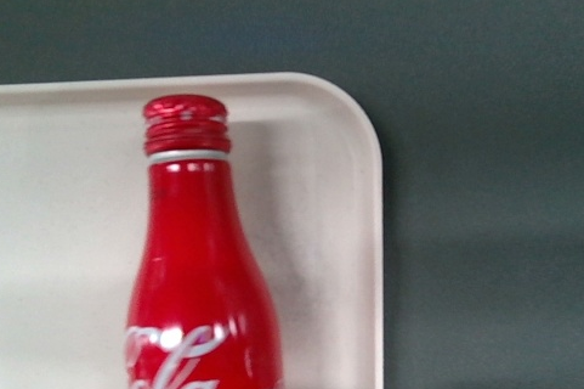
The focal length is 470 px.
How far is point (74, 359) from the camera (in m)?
0.187
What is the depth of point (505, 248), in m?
0.178
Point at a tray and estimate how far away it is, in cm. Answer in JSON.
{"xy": [22, 204], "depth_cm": 18.6}
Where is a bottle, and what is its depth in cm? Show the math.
Pixel: (203, 333)
Endpoints: (126, 331), (276, 320)
Span in the image = sqrt((276 - 126)^2 + (331 - 320)^2) = 150 px
Real span: about 4.7 cm
Distance from the camera = focal length * real span / span in the image = 470 * 4.7 / 150 = 14.7 cm
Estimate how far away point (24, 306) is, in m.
0.188
